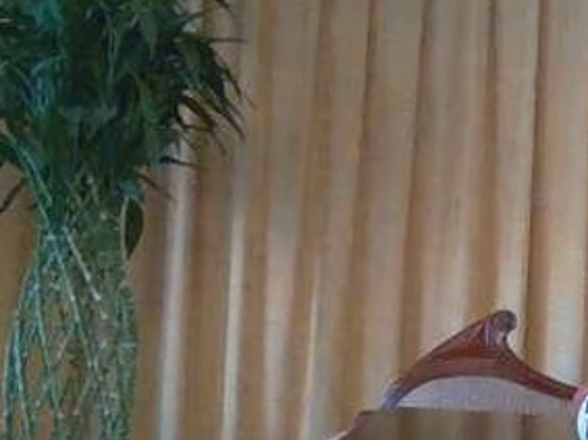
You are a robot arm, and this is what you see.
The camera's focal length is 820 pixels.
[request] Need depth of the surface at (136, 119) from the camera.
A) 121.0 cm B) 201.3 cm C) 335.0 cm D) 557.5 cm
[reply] B
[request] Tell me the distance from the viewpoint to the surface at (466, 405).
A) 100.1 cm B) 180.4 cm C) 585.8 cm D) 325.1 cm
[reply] B
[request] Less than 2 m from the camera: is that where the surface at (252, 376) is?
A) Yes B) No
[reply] B
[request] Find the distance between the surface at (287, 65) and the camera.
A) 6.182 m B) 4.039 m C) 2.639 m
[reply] C
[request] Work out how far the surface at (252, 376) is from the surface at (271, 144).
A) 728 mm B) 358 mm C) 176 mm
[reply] A
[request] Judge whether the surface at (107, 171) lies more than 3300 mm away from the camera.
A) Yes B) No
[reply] B
